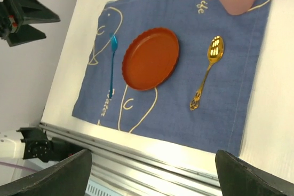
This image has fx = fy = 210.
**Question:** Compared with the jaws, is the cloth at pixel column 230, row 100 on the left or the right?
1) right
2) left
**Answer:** 1

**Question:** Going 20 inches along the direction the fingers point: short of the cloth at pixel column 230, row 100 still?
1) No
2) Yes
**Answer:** 1

